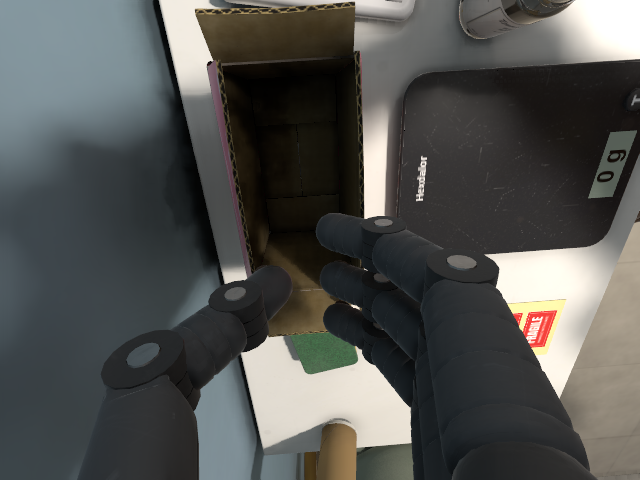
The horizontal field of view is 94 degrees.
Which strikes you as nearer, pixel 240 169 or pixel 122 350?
pixel 122 350

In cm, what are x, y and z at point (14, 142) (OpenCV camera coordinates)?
(-12.2, -3.9, 11.8)

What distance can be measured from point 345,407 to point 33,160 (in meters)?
0.435

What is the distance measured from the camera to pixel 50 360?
0.127 metres

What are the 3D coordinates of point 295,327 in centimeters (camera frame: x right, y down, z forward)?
(-1.5, 5.4, 18.3)

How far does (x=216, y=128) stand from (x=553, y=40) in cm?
29.0

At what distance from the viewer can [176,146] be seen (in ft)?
0.868

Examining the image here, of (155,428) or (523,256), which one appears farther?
(523,256)

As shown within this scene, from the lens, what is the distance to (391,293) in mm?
107

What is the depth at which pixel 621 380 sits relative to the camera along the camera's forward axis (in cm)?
152.4

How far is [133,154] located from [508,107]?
0.290 metres

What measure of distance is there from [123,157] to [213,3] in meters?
0.138

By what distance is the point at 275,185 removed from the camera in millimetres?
281

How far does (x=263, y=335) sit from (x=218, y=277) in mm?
259

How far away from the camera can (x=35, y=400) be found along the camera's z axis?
119mm

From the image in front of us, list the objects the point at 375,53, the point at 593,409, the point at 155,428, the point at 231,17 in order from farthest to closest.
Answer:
the point at 593,409 > the point at 375,53 > the point at 231,17 > the point at 155,428

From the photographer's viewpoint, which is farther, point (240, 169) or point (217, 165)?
point (217, 165)

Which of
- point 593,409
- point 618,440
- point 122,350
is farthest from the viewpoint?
point 618,440

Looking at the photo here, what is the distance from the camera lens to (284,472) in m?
0.740

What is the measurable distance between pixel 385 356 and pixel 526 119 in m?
0.251

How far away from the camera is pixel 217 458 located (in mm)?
307

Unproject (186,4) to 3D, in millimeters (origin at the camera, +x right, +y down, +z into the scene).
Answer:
(-100, -176, 222)

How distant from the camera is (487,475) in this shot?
0.036 m
